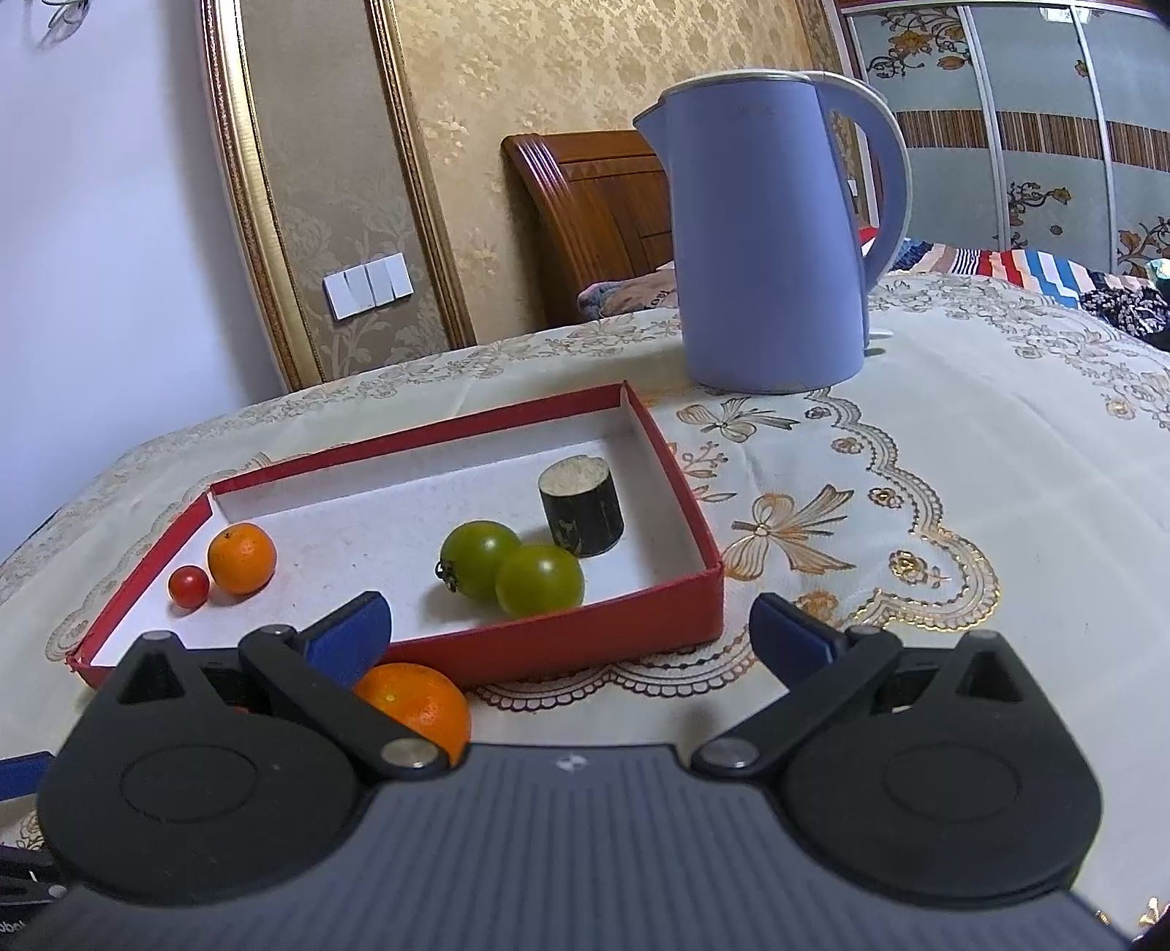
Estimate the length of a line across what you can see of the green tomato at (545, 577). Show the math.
Real size ≈ 3.3 cm
Opposite edges: (495, 586), (581, 571)
Apparent size = √((581 − 495)² + (586 − 571)²) = 87 px
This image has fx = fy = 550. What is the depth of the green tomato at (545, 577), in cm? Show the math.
Depth = focal length × real size ÷ apparent size = 550 × 3.3 ÷ 87 = 20.9 cm
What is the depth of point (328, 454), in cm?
34.4
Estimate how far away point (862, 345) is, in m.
0.372
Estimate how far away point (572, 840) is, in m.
0.044
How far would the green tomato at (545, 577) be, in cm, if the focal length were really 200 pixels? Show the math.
Depth = focal length × real size ÷ apparent size = 200 × 3.3 ÷ 87 = 7.6 cm
